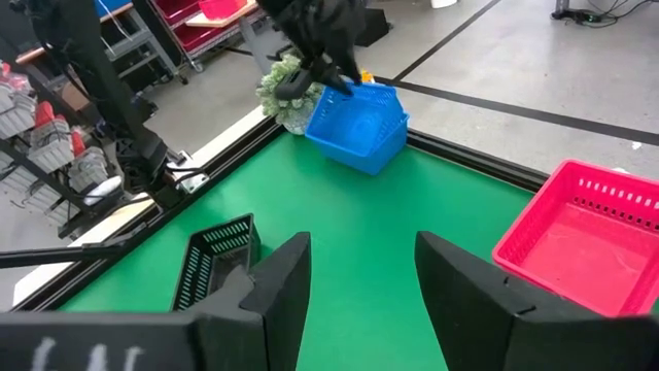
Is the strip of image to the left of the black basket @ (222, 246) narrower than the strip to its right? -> Yes.
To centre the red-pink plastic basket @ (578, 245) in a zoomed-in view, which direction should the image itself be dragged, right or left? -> Left.
